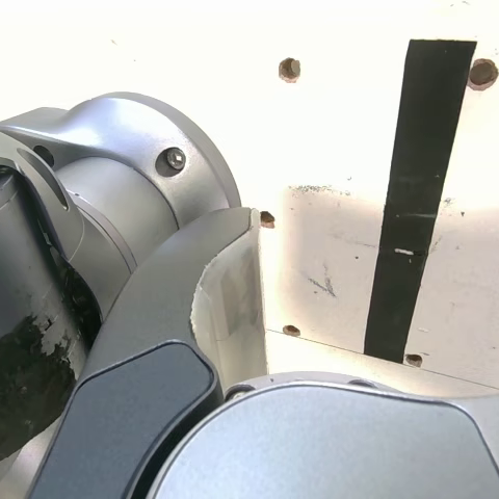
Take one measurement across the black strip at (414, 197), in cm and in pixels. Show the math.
Physical size ≈ 2.0 cm
Edges: (387, 191), (439, 203)
Size in the image = sqrt((439 - 387)^2 + (203 - 191)^2) = 53 px
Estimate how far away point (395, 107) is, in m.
0.14
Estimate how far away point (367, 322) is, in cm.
20.3
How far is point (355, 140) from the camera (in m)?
0.15
